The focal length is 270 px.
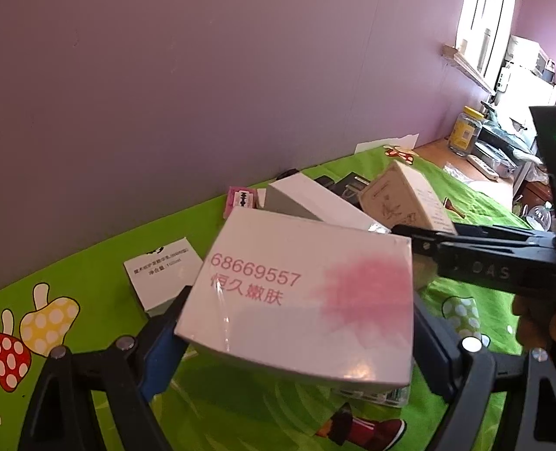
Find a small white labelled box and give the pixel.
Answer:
[163, 273]

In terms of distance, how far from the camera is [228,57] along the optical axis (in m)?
0.179

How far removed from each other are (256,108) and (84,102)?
0.154 metres

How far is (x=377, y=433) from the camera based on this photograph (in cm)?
11.7

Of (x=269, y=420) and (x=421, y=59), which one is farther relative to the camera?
(x=421, y=59)

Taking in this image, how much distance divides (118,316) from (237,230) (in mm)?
128

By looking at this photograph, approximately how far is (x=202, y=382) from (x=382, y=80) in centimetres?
42.3

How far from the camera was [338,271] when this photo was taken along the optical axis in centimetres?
9.4

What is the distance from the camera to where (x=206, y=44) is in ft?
0.519

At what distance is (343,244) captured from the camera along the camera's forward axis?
10.1cm

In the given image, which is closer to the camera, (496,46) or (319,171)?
(319,171)

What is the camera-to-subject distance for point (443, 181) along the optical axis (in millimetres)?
380

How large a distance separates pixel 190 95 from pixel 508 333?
1.131 feet

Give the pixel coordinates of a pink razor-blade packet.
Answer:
(241, 200)

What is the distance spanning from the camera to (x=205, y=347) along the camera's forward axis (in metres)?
0.082

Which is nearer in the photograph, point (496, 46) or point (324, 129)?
point (324, 129)

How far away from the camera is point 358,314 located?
0.274 ft

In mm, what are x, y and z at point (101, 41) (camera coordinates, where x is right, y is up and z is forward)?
(-109, 108, 106)

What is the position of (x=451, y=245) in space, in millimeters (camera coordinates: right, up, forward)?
(95, -12, 126)
